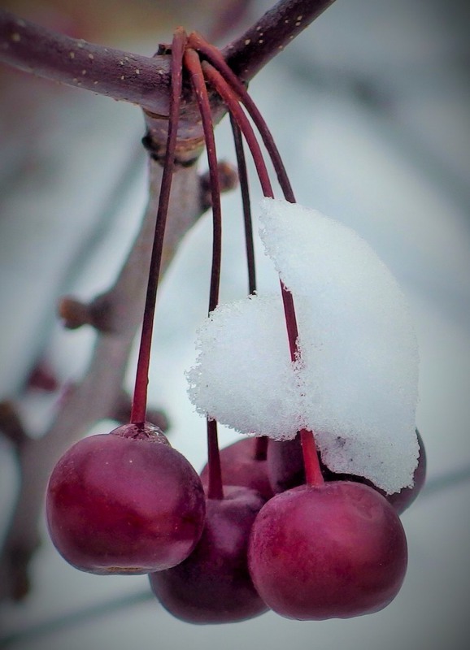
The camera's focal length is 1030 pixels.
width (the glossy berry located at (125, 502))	0.4 inches
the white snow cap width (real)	0.6 inches
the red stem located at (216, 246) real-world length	1.3 inches
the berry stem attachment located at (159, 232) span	1.1 inches
